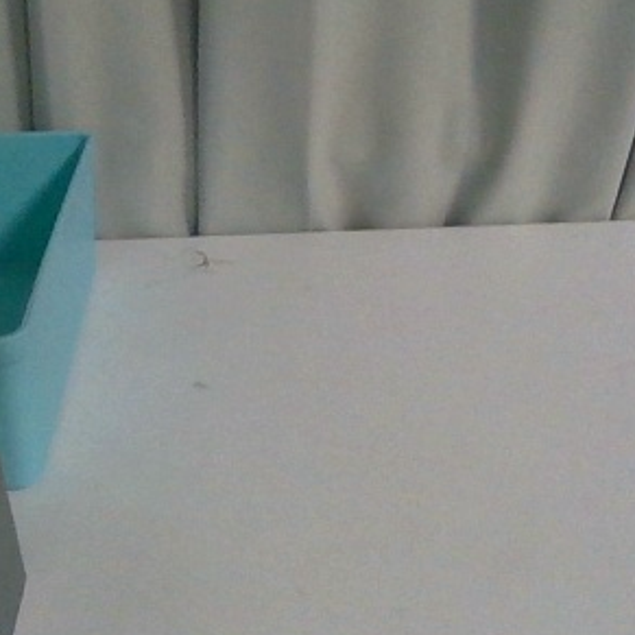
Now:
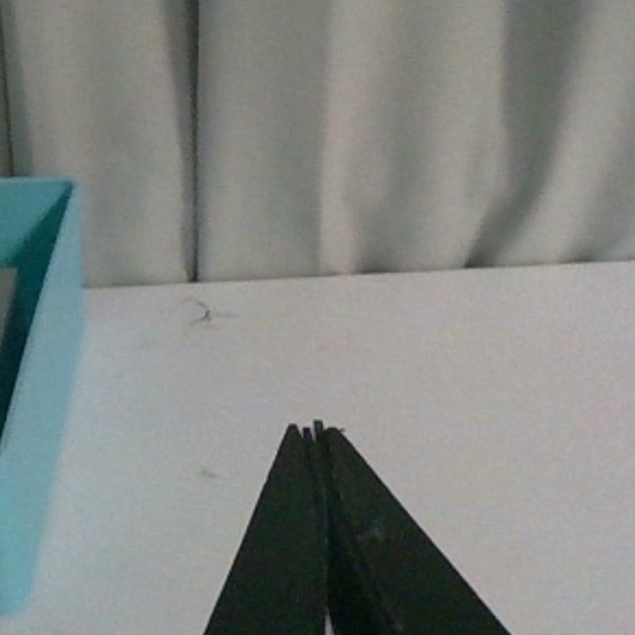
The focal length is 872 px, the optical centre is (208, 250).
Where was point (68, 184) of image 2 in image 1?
[83, 137]
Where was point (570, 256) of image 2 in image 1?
[539, 217]
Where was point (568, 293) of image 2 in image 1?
[535, 248]
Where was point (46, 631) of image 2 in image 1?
[56, 502]
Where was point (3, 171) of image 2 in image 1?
[25, 129]
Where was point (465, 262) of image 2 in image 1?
[444, 221]
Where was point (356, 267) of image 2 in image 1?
[342, 224]
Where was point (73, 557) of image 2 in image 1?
[80, 448]
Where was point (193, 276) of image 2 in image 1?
[194, 230]
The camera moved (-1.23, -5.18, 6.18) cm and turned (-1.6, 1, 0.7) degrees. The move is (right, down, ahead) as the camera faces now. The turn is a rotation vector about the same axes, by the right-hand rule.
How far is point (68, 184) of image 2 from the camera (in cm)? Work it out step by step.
Match in image 1: (83, 137)
Lens distortion: small
Corrected for the turn = (83, 137) rotated by (1.6, -1, -0.7) degrees = (65, 113)
Shift in y = 113 − 184 = -71 px
Pixels from centre = 113 − 250 = -137 px
Depth = (focal length × move down − pixels from centre × move ahead) ÷ shift = (872 × (-5.18) − (-137) × 6.18) ÷ (-71) = (-4516.96 − (-846.66)) ÷ (-71) = -3670.3 ÷ (-71) = 51.7 cm
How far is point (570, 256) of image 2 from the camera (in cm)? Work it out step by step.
Match in image 1: (539, 217)
Lens distortion: small
Corrected for the turn = (539, 217) rotated by (1.6, -1, -0.7) degrees = (522, 189)
Shift in y = 189 − 256 = -67 px
Pixels from centre = 189 − 250 = -61 px
Depth = (focal length × move down − pixels from centre × move ahead) ÷ shift = (872 × (-5.18) − (-61) × 6.18) ÷ (-67) = (-4516.96 − (-376.98)) ÷ (-67) = -4139.98 ÷ (-67) = 61.8 cm
